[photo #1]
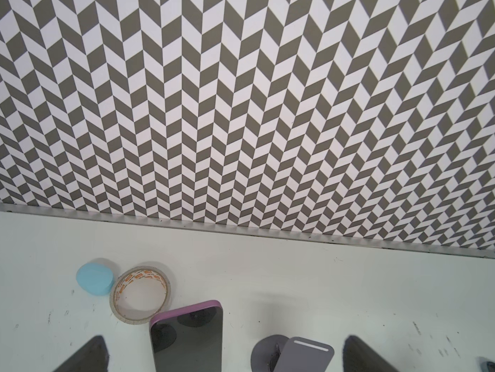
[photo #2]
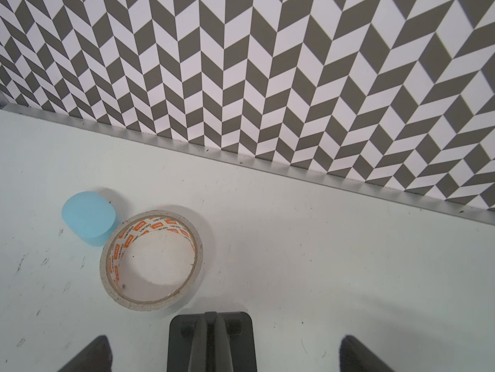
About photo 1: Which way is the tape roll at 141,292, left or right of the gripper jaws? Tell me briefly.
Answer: Going by the photo, left.
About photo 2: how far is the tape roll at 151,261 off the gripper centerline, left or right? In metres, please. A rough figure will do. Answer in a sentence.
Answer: My estimate is 0.07 meters to the left.
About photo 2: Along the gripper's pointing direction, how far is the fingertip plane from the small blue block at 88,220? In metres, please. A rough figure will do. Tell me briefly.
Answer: 0.15 meters ahead.
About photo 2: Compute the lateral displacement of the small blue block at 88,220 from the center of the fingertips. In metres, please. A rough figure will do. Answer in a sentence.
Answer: It's 0.13 meters to the left.
